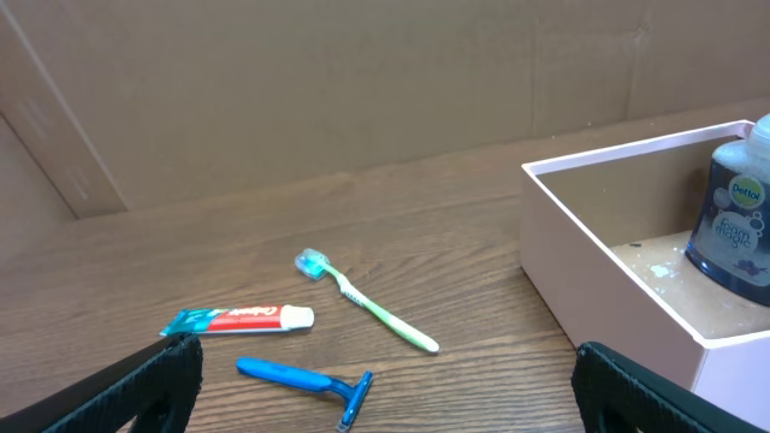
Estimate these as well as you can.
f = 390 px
The toothbrush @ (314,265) is on the left or the right of the end effector?
left
how do i move the hand so it points straight at the blue razor, left/right and up/down
In millimeters, please. Roughly is fine.
left 63, down 156
Quick sanity check: is the white-capped toothpaste tube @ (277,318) closer than 440mm to the end effector tips?
yep
How far must I push the gripper forward so the fingertips line up with the blue razor in millimeters? Roughly is fine. Leave out the unit.
130
